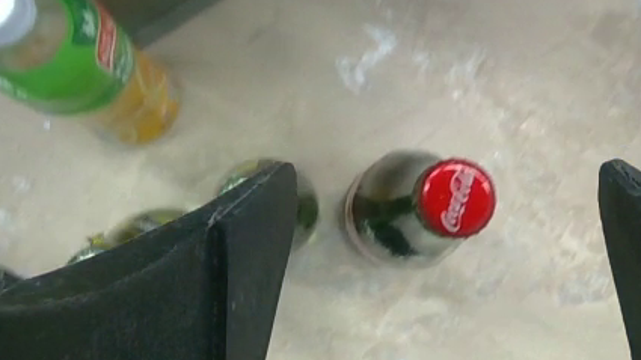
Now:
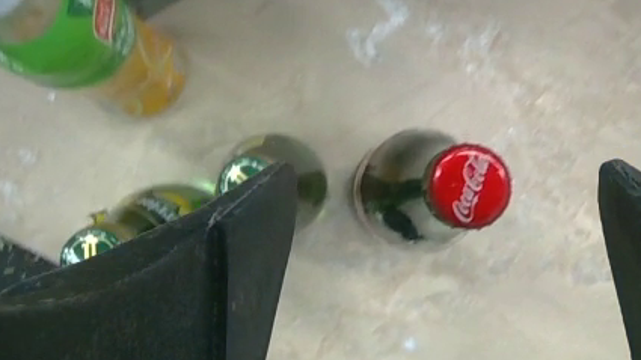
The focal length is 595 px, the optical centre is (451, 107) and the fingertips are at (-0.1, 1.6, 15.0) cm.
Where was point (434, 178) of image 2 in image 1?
[423, 192]
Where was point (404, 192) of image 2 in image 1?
[395, 209]
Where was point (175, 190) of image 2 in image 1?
[170, 214]
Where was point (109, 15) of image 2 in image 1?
[110, 44]
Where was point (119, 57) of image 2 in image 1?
[119, 85]
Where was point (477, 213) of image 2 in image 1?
[464, 222]
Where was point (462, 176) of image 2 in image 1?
[449, 189]
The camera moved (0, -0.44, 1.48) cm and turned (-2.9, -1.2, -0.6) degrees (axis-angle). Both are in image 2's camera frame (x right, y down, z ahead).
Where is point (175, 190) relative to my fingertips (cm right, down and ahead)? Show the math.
Same point in image 1: (170, 214)
Lens distortion: small
Corrected for the turn = (170, 214) rotated by (2.9, 1.2, 0.6) degrees = (186, 179)
Parallax in x = 186 - 175 = 11 px
Pixels from centre = 186 - 451 = -265 px
Depth = (focal length × move right - pixels from centre × move ahead) / parallax = (595 × 0 - (-265) × 1.48) / 11 = (0 - (-392.2)) / 11 = 392.2 / 11 = 35.7 cm
Right of the camera ≈ -16.7 cm
Down from the camera ≈ 5.0 cm
Offset = (right, down, depth) - fingertips = (-16.7, 5.0, 35.7) - (-0.1, 1.6, 15.0) = (-16.6, 3.4, 20.7) cm
Between the fingers? no
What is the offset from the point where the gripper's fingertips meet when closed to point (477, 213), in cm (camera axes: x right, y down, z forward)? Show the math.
Same point in image 1: (464, 222)
Lens distortion: small
Corrected for the turn = (464, 222) rotated by (2.9, 1.2, 0.6) degrees = (475, 191)
Parallax in y = 191 - 213 = -22 px
Pixels from centre = 191 - 107 = 84 px
Depth = (focal length × move down - pixels from centre × move ahead) / parallax = (595 × (-0.44) - 84 × 1.48) / (-22) = (-261.8 - 124.32) / (-22) = -386.12 / (-22) = 17.6 cm
Right of the camera = (x - centre x) × depth / focal length = (477 - 451) × 17.6 / 595 = 0.8 cm
Down from the camera = (y - centre y) × depth / focal length = (213 - 107) × 17.6 / 595 = 3.1 cm
Offset = (right, down, depth) - fingertips = (0.8, 3.1, 17.6) - (-0.1, 1.6, 15.0) = (0.9, 1.5, 2.6) cm
Between the fingers? no
